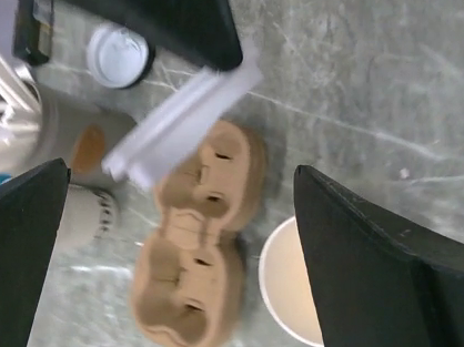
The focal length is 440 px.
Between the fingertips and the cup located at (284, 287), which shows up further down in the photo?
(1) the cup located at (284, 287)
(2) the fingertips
(1)
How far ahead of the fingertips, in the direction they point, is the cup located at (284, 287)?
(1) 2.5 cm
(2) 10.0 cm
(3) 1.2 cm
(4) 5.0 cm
(1)
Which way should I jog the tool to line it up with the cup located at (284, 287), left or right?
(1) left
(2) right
(2)
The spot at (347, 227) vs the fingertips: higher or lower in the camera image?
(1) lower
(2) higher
(1)
